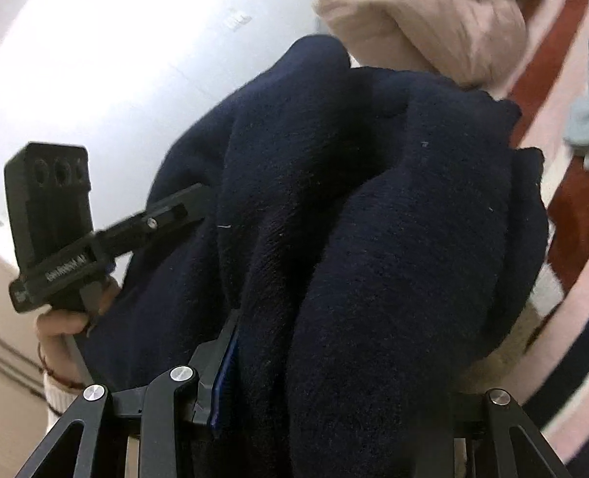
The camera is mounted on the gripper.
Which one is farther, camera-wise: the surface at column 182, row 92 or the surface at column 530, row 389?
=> Farther: the surface at column 182, row 92
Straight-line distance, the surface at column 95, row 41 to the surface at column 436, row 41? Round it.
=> Roughly 2.2 metres in a straight line.
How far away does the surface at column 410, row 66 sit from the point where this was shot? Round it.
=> Somewhere near 0.4 metres.
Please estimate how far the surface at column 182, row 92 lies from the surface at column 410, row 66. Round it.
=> Straight line: 1.8 metres.
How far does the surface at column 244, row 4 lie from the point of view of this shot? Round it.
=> About 1.6 metres.
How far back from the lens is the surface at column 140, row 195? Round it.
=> It's 1.9 metres away.
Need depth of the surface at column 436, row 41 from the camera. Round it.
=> It's about 0.3 metres away.
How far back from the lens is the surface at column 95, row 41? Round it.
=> 1.4 metres.
